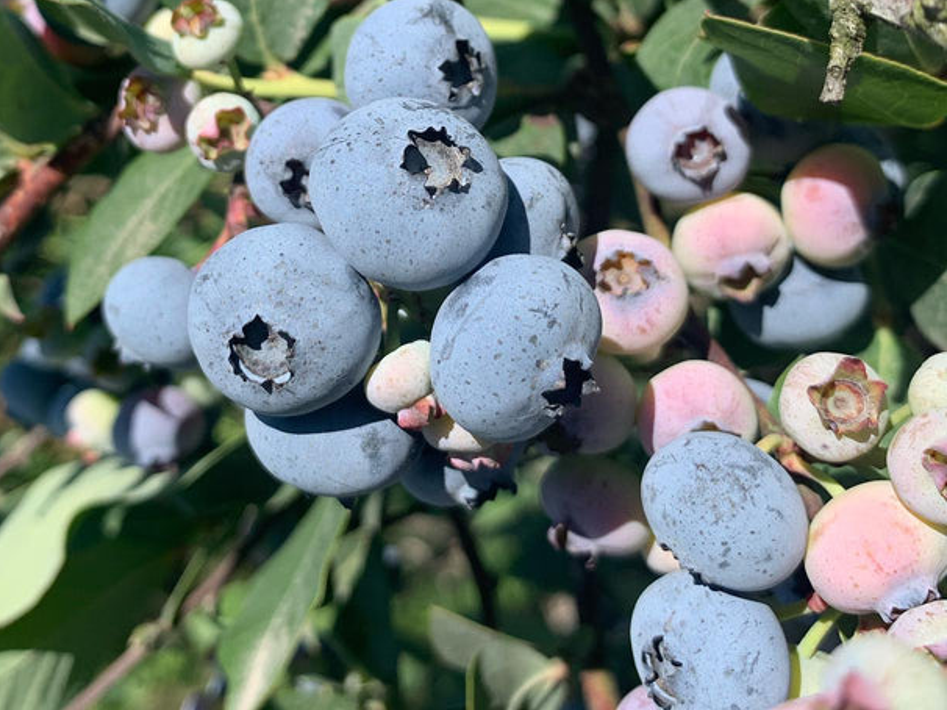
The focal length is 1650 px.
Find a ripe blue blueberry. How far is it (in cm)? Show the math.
Pixel: (408, 193)
Edge pixels: (328, 135), (488, 249)
Apparent span = sqrt((488 - 328)^2 + (249 - 135)^2) = 196 px
Actual span ≈ 1.6 cm
Distance from the camera = focal length * actual span / apparent span = 1650 * 1.6 / 196 = 13.5 cm
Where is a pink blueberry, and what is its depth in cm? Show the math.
Pixel: (635, 291)
Edge pixels: (614, 230), (655, 354)
Apparent span = sqrt((655 - 614)^2 + (354 - 230)^2) = 131 px
Actual span ≈ 1.2 cm
Distance from the camera = focal length * actual span / apparent span = 1650 * 1.2 / 131 = 15.1 cm
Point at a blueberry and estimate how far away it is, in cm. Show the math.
Pixel: (282, 321)
Edge pixels: (210, 258), (355, 383)
Apparent span = sqrt((355 - 210)^2 + (383 - 258)^2) = 191 px
Actual span ≈ 1.6 cm
Distance from the camera = focal length * actual span / apparent span = 1650 * 1.6 / 191 = 13.8 cm
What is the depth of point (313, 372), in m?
0.139
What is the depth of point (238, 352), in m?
0.140
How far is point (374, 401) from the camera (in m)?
0.146
